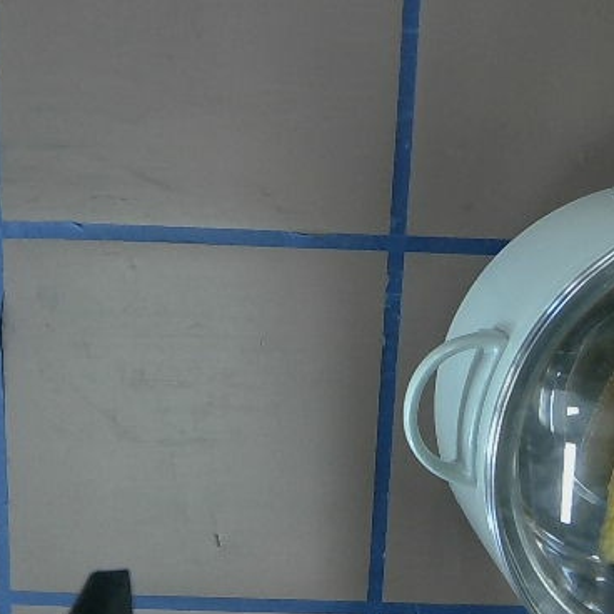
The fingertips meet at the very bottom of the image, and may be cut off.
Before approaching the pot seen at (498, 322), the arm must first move 3.2 inches right and 1.1 inches up.
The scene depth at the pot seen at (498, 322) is 14.4 inches.
